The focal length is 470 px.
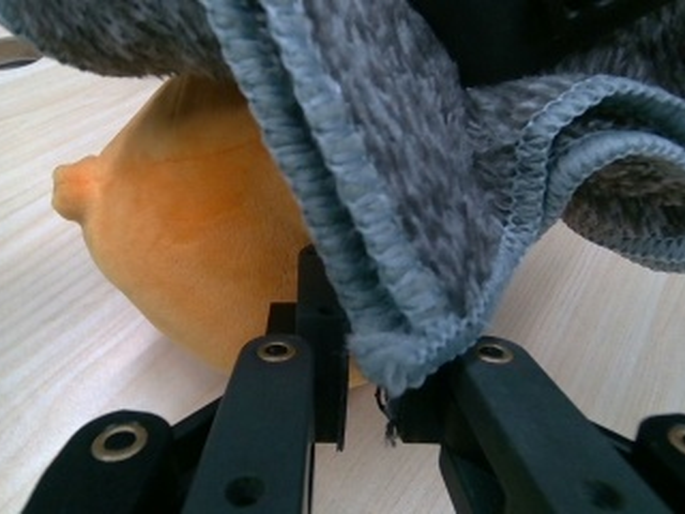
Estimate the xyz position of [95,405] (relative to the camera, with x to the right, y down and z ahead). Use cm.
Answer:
(-8.8, 5.3, 15.9)

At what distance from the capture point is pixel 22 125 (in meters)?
0.26

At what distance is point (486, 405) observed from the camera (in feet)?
0.20

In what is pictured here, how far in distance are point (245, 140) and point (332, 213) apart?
0.136 ft

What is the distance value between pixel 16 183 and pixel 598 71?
0.25 metres

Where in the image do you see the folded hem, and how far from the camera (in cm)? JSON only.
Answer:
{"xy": [399, 330], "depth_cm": 6.9}

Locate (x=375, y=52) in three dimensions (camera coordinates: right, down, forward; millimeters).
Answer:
(5, -29, 66)

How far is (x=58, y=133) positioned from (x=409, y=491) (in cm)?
25.7

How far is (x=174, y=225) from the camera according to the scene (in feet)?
0.35

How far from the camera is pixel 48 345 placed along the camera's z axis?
171mm

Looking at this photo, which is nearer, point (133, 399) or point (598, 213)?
point (598, 213)

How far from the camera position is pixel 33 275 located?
19.1cm

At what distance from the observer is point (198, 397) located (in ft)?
0.54

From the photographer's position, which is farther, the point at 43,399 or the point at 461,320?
the point at 43,399

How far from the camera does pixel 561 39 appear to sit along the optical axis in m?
0.08

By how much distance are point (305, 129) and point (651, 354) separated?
201 mm

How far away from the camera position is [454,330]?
68 millimetres

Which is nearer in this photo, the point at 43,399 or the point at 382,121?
the point at 382,121
